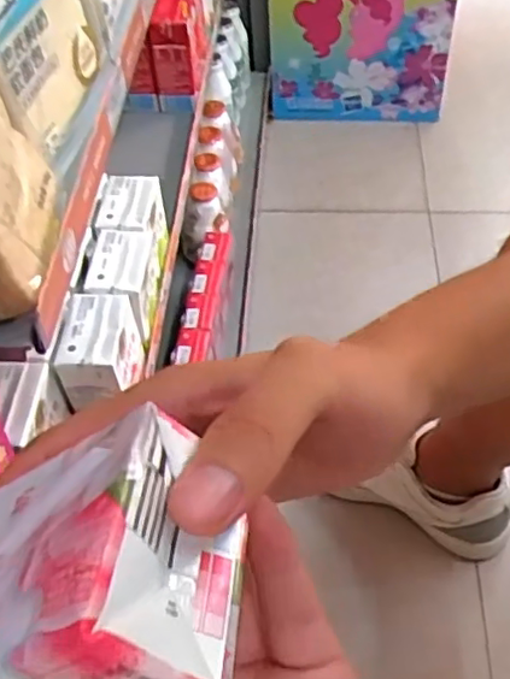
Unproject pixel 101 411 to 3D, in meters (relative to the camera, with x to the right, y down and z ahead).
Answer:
(-0.050, 0.023, 0.242)

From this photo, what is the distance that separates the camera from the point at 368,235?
1181 millimetres

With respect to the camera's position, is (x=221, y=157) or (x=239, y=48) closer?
(x=221, y=157)

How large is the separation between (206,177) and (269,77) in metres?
0.44

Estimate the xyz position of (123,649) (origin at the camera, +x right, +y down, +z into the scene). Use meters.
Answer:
(-0.026, 0.061, 0.147)

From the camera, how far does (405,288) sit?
3.693 feet

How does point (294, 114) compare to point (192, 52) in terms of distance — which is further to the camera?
point (294, 114)

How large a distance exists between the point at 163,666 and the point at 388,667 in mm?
675

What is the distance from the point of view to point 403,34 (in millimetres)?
1229

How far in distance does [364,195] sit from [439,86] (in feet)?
0.92

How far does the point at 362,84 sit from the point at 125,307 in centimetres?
93.3

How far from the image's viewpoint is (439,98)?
4.336 feet

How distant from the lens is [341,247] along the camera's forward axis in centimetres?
116.1

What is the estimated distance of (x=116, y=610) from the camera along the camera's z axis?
0.15m

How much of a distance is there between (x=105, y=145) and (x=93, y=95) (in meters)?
0.05

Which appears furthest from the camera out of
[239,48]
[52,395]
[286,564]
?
[239,48]

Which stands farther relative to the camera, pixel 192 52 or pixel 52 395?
pixel 192 52

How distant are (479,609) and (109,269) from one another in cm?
54.6

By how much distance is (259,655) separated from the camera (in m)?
0.23

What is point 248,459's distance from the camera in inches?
7.27

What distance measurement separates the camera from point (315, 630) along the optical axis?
22.3 centimetres

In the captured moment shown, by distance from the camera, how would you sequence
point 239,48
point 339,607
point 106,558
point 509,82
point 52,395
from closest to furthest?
point 106,558 < point 52,395 < point 339,607 < point 239,48 < point 509,82

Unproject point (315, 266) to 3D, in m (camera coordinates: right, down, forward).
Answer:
(0.096, -0.117, 1.136)
